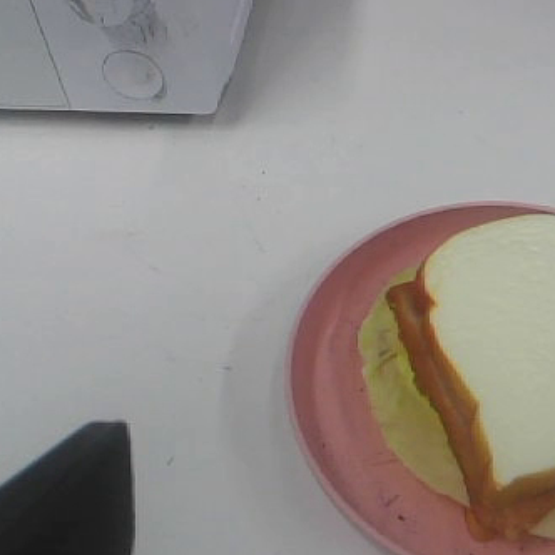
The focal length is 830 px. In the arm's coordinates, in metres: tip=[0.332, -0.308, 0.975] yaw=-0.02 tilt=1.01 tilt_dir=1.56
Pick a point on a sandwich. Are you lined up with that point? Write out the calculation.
Sandwich: pixel (549, 370)
Where the gripper would land if lowered vertically: below the image
Error right in the image ~ 0.071 m
Error up in the image ~ 0.130 m
Image right, in the arm's axes = (cos(yaw), sin(yaw)) = (cos(-0.02), sin(-0.02)) = (1.000, -0.020)
Image up, in the arm's axes = (-sin(yaw), cos(yaw)) = (0.020, 1.000)
Move = error right * image right + error up * image up = 0.071 * (1.000, -0.020) + 0.130 * (0.020, 1.000) = (0.074, 0.129) m
Target = tip + move = (0.332, -0.308) + (0.074, 0.129) = (0.406, -0.179) m
Length of the move = sqrt(0.074**2 + 0.129**2) = 0.149 m
Lined up (within 0.02 m)? 0.149 >= 0.02, so no
